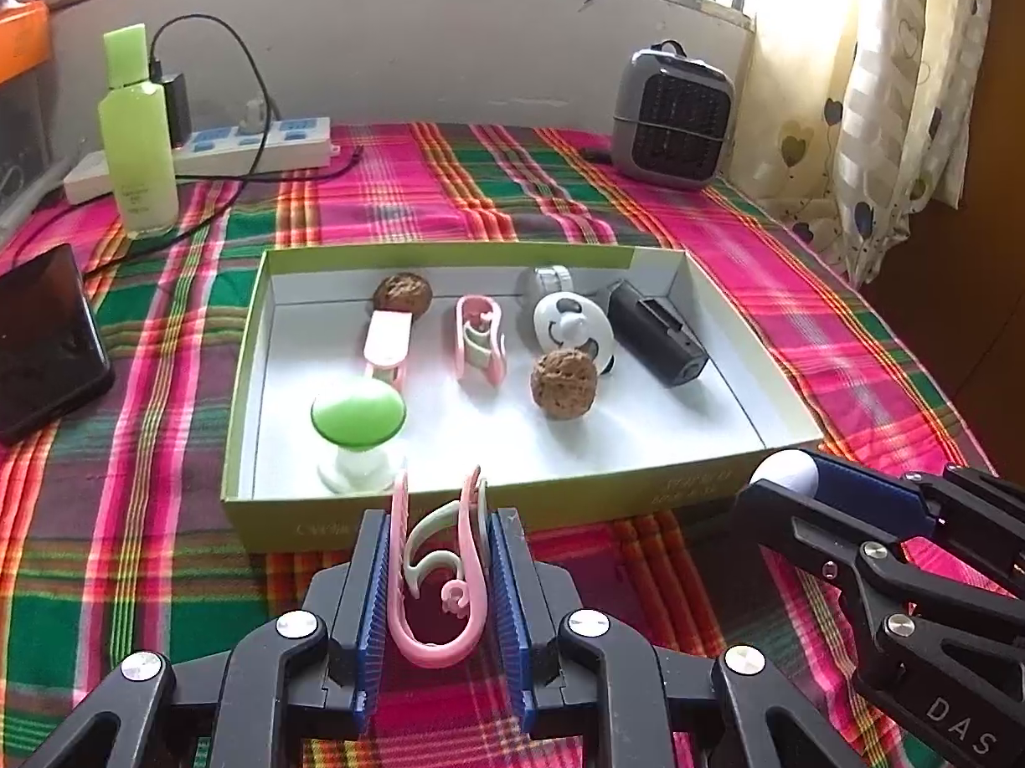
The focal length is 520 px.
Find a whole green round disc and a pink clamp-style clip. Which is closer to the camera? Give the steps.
Whole green round disc: pixel (362, 412), depth ~ 17.6 cm
Pink clamp-style clip: pixel (478, 314), depth ~ 24.9 cm
Compare the depths: 17.6 < 24.9
Answer: whole green round disc
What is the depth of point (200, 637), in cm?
14.7
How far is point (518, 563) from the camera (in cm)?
9.6
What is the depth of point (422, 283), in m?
0.246
